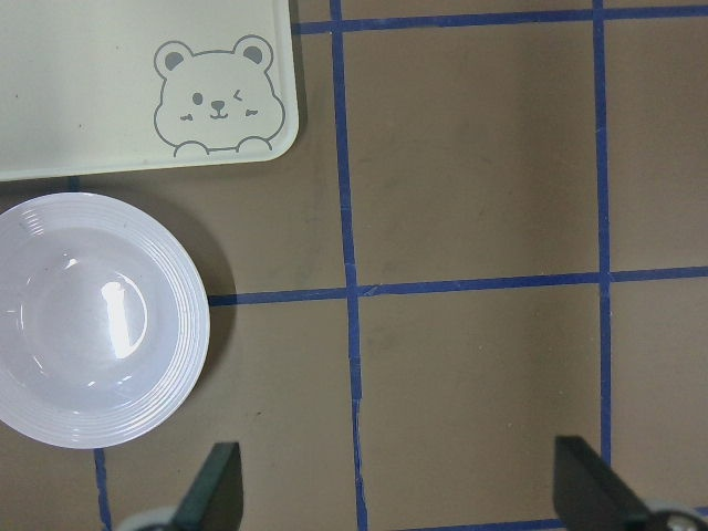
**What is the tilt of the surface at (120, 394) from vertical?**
64 degrees

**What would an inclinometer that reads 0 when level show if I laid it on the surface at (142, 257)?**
33 degrees

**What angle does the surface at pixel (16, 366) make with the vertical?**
66 degrees

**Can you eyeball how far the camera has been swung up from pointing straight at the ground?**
5 degrees

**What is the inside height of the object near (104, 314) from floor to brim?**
0.025 metres

